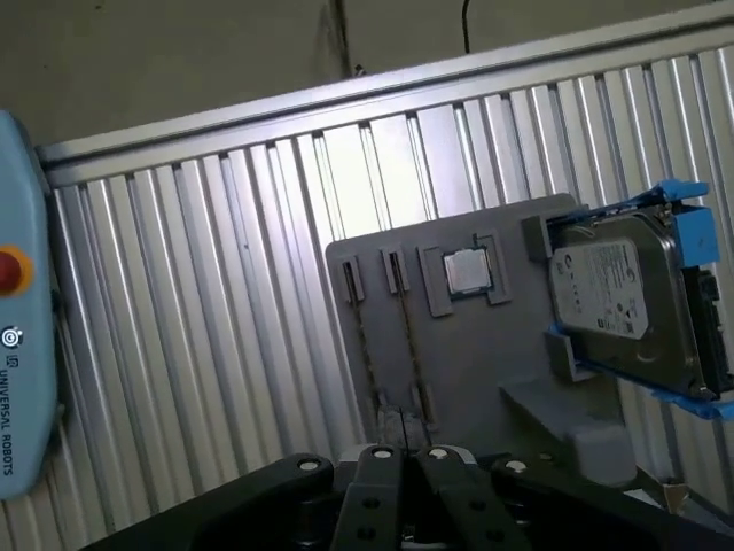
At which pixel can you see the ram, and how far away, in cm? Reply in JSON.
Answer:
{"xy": [364, 338], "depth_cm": 36.5}

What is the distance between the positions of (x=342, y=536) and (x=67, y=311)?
387 mm

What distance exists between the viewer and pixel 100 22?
117.7 cm

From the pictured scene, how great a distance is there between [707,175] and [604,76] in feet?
0.386

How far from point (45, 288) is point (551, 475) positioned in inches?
14.52

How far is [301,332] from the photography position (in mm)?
372

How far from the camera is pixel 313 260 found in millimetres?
372

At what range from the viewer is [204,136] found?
0.376m

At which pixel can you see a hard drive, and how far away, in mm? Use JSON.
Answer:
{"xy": [618, 292], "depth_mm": 270}

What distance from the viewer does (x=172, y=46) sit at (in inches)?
46.10

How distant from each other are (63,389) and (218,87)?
1.002 m

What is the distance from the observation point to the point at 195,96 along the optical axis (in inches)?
46.09

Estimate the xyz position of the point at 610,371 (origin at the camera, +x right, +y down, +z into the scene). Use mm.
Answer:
(162, 61, 299)

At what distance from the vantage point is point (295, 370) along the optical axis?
0.372 metres

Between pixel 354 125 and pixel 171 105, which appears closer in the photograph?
pixel 354 125

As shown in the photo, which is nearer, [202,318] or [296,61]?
[202,318]

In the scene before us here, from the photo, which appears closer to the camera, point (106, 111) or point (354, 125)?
point (354, 125)

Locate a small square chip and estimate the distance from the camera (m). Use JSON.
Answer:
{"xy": [466, 270], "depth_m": 0.354}

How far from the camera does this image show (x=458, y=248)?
0.361m

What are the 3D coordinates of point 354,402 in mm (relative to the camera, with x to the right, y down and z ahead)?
(-10, 100, 372)

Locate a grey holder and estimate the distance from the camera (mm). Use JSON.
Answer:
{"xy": [483, 367], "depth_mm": 367}
